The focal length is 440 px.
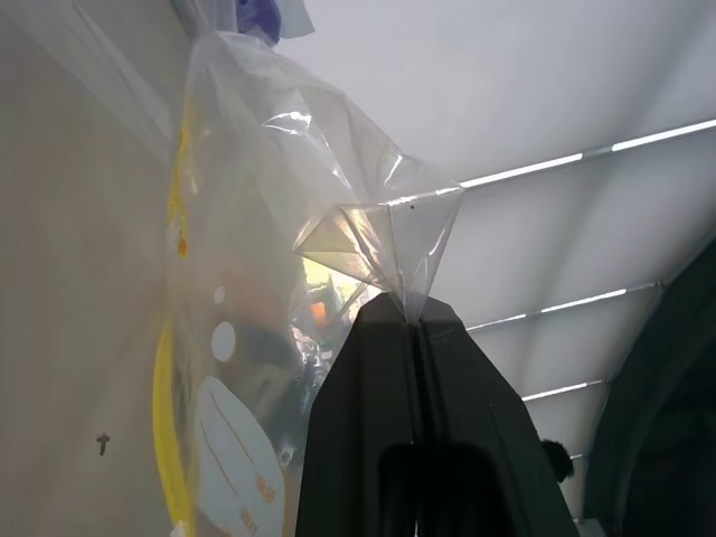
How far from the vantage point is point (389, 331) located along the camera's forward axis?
0.256 ft

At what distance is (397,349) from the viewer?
75 millimetres

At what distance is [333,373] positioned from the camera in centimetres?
7.2

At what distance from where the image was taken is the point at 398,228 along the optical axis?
102mm

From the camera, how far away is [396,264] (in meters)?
0.097

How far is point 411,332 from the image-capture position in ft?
0.260

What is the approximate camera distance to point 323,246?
0.118 meters

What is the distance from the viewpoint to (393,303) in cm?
8.7

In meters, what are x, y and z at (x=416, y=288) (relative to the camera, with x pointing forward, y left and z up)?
(0.092, -0.012, -0.003)

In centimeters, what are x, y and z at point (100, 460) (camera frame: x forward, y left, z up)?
(21.6, 12.7, -9.3)

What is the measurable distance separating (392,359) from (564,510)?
0.102 feet

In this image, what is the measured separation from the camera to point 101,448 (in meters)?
0.219

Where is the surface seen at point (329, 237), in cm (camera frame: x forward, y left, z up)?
(11.6, 0.7, 0.9)
